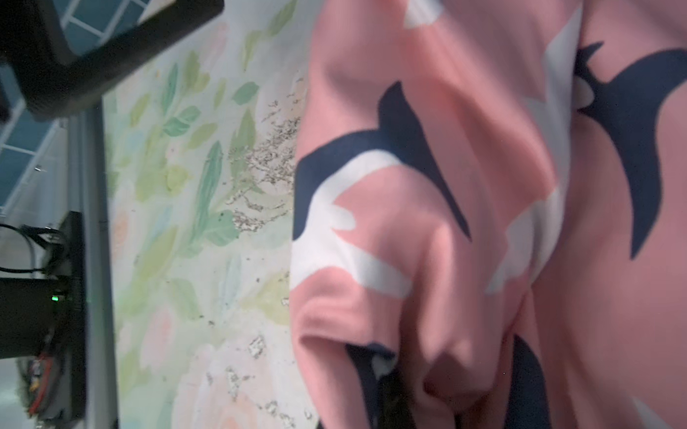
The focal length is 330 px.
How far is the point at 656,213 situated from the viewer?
0.085 metres

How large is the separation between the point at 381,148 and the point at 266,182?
13.2 centimetres

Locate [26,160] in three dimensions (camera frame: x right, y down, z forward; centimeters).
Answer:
(-48.7, -8.0, 51.8)

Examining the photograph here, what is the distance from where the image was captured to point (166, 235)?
259mm

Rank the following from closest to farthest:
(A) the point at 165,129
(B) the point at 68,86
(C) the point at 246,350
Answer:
(B) the point at 68,86, (C) the point at 246,350, (A) the point at 165,129

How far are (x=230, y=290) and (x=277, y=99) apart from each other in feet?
0.372

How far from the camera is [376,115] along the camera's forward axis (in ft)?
0.266

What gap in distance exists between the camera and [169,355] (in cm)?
22.9

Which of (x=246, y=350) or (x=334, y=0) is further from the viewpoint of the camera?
(x=246, y=350)

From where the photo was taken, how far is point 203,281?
0.718 ft

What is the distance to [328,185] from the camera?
0.269 ft

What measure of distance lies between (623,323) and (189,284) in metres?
0.228

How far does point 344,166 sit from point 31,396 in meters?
0.436

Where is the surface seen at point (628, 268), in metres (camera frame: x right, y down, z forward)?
(0.077, 0.013, 0.088)

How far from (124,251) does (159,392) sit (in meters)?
0.128

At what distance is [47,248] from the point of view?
36.2cm

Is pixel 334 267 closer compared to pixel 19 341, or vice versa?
pixel 334 267

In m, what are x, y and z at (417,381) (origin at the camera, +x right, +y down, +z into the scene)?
(0.018, 0.038, 0.083)

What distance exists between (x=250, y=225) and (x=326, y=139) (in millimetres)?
130

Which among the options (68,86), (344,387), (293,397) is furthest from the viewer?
(293,397)

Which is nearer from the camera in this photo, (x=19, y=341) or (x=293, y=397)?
(x=293, y=397)

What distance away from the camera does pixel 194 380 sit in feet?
0.681

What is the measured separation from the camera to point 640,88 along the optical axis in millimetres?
91
